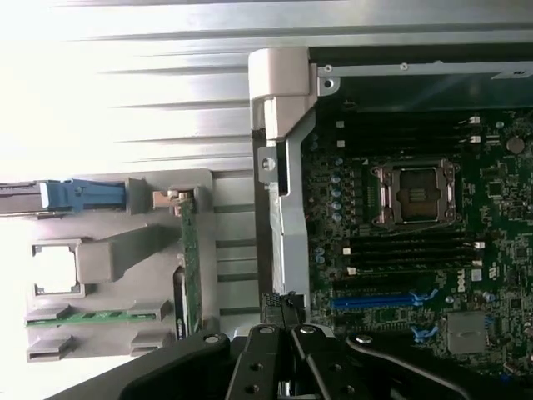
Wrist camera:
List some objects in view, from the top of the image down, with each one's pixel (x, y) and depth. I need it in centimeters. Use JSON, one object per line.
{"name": "green computer motherboard", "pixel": [420, 226], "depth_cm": 36.1}
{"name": "green circuit board card", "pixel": [191, 267], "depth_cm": 31.4}
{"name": "green RAM stick", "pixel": [107, 317], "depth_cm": 35.2}

